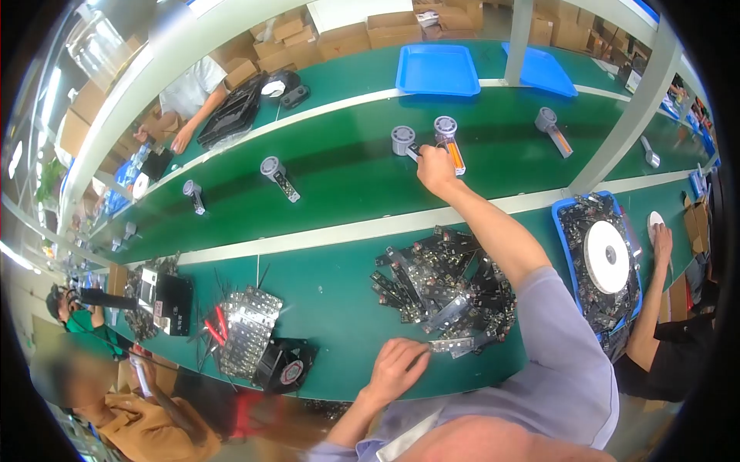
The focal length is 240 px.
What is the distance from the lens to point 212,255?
58.9 cm

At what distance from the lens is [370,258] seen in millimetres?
490

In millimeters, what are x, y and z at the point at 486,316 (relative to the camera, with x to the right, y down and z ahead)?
(230, 172, 387)

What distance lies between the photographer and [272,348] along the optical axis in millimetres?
362

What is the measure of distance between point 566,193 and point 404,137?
45.0 cm

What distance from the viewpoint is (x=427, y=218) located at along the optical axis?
0.485 meters

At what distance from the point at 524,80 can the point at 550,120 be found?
0.210m

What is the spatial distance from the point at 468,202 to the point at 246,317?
1.693 ft

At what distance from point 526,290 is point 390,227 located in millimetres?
302

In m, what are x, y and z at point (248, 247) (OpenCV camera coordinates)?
(-0.312, 0.057, 0.579)

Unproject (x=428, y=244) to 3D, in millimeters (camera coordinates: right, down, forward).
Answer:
(127, 36, 468)

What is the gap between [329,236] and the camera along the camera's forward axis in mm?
538

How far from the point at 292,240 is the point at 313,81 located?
0.784 m

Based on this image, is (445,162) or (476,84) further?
(476,84)

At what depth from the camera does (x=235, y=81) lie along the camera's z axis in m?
2.067

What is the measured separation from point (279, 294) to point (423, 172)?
418 mm

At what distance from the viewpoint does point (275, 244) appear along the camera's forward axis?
56.6 cm

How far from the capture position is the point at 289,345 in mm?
392

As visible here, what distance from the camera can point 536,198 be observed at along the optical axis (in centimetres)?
44.9
